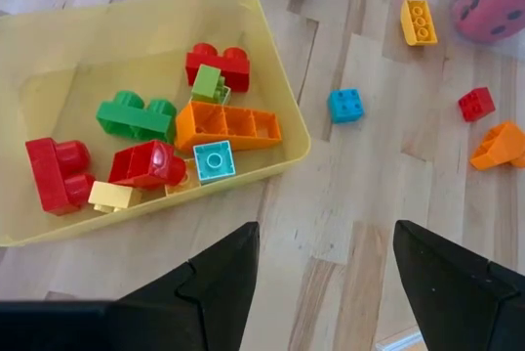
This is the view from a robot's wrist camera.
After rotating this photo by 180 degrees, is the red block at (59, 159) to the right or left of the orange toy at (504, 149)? Right
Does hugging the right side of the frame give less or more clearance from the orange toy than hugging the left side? Less
